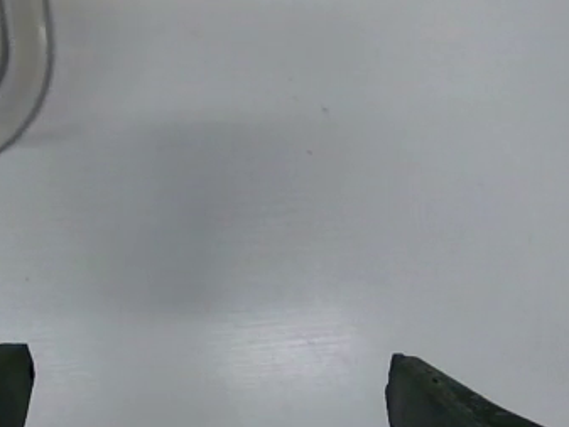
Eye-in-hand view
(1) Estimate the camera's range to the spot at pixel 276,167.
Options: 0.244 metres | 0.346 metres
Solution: 0.346 metres
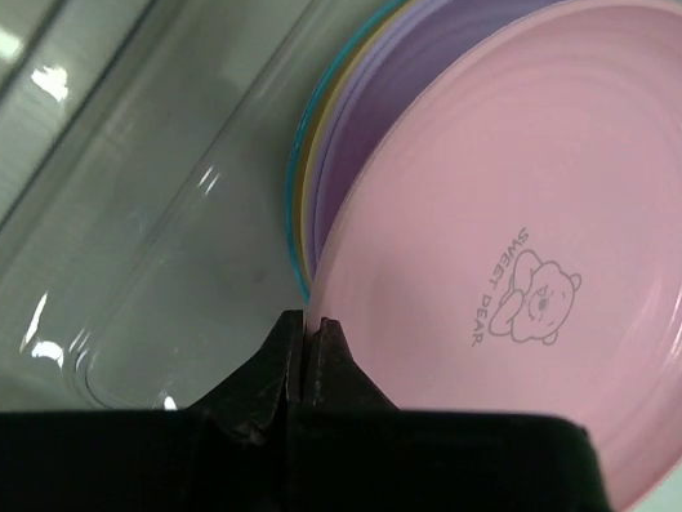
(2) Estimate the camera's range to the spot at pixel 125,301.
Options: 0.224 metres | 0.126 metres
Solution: 0.224 metres
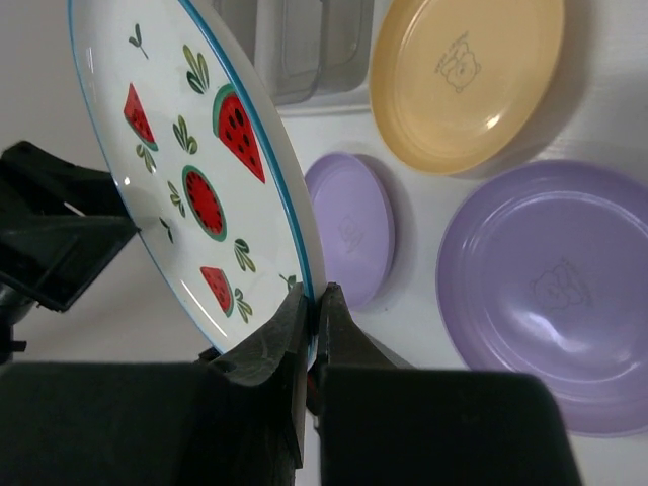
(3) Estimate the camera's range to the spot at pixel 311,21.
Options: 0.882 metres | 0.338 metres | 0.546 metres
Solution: 0.546 metres
